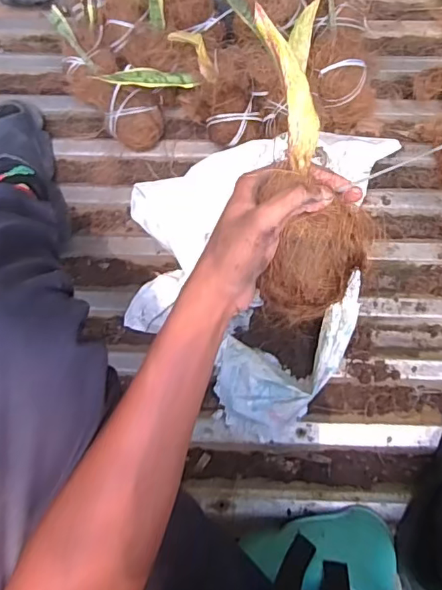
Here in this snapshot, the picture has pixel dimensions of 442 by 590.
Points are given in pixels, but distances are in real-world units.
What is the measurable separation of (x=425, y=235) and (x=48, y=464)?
0.58m

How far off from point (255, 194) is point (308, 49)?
1.466 feet

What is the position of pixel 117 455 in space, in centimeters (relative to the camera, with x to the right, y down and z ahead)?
(-6.3, 9.5, 36.7)

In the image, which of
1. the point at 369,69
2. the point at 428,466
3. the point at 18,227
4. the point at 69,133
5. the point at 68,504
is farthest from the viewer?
the point at 69,133

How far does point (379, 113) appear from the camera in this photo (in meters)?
0.77

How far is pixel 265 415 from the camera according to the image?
70.4 cm

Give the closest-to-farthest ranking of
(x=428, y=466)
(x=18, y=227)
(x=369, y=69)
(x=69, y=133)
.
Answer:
1. (x=18, y=227)
2. (x=428, y=466)
3. (x=369, y=69)
4. (x=69, y=133)

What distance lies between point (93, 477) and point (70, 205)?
21.65 inches

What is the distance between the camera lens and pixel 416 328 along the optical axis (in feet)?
2.39

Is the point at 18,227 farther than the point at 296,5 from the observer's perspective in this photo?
No

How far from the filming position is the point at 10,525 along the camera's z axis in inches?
15.28

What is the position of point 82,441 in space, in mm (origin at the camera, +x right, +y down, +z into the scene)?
(-92, 93, 399)

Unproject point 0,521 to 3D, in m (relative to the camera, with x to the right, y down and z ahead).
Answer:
(-0.137, 0.135, 0.387)

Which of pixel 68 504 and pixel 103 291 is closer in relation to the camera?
pixel 68 504

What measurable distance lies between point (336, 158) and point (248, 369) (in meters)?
0.30

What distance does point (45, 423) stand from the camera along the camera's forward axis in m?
0.38

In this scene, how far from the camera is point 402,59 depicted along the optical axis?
2.475 feet

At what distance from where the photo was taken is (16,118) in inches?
31.40

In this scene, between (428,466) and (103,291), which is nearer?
(428,466)

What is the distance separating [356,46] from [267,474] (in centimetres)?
62.7

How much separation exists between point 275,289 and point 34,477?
0.20m

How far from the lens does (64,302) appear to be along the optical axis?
41.2 centimetres

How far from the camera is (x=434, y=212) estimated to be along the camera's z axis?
73.7 cm
